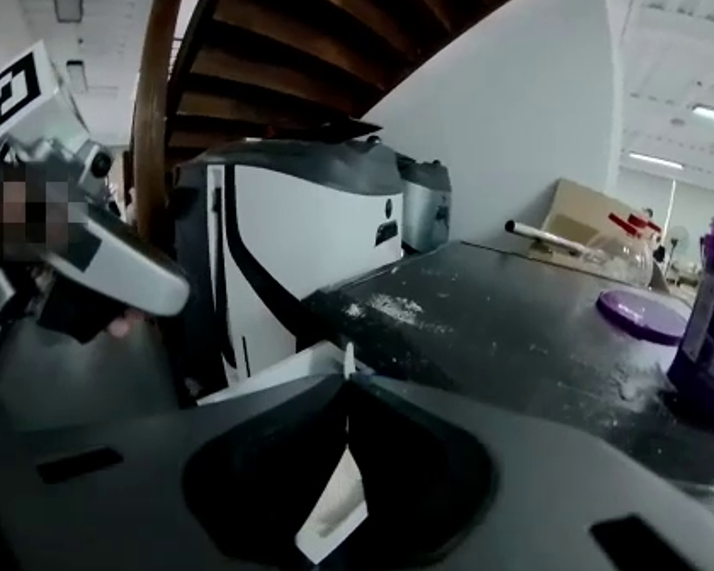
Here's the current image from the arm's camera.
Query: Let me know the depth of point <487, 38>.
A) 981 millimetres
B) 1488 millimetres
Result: A
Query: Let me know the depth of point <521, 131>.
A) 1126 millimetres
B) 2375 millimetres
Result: A
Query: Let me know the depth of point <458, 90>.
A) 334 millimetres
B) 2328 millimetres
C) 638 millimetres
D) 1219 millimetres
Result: D
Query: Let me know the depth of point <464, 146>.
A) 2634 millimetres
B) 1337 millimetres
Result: B
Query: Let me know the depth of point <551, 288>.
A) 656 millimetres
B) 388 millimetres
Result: B
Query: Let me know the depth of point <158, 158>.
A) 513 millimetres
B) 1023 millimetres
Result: B
